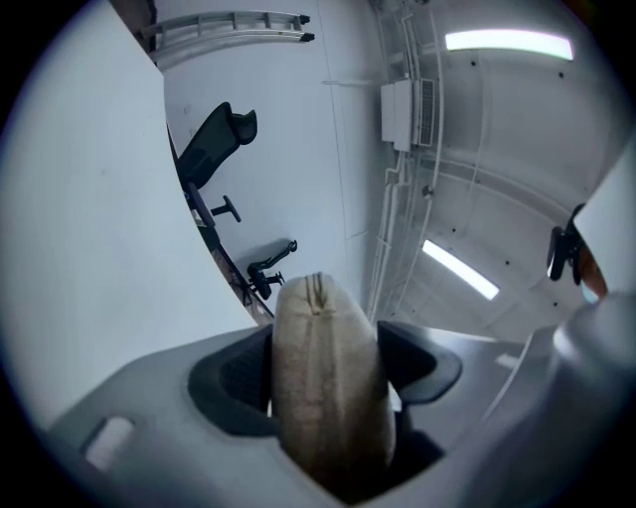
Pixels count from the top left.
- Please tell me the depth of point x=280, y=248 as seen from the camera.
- 2.28 meters.
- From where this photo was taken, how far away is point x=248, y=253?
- 2.07 meters.
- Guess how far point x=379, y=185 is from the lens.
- 2.47 meters.
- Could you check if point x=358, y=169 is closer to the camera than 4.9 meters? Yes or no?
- Yes.
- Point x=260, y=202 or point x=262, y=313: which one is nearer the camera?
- Point x=260, y=202.
